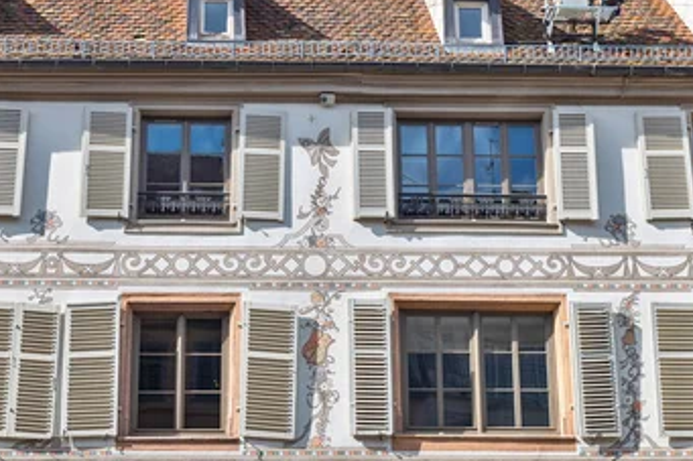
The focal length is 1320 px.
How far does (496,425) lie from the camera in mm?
16583

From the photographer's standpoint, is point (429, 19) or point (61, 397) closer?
point (61, 397)

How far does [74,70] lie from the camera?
1722 centimetres

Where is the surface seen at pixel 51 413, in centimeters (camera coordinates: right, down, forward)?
(-360, 223, 1593)

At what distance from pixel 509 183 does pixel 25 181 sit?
6309mm

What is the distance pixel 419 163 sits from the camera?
17621 millimetres

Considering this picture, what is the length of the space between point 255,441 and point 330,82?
16.0 ft

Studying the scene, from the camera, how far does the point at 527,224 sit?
1719cm

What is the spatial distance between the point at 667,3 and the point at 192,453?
32.5 ft

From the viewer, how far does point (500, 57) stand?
58.7 ft

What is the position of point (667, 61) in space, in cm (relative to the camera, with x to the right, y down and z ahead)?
(428, -224, 1792)

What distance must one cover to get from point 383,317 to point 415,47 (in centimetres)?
389

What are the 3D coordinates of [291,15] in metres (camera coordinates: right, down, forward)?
(-0.79, -3.08, 19.06)

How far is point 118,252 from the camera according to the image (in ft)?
54.7

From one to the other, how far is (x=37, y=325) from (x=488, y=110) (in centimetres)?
653

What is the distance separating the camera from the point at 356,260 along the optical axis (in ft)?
55.4

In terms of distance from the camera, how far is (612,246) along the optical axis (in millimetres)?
17175

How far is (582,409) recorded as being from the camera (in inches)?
644

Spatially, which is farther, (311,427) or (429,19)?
(429,19)

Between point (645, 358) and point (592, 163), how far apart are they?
262 centimetres
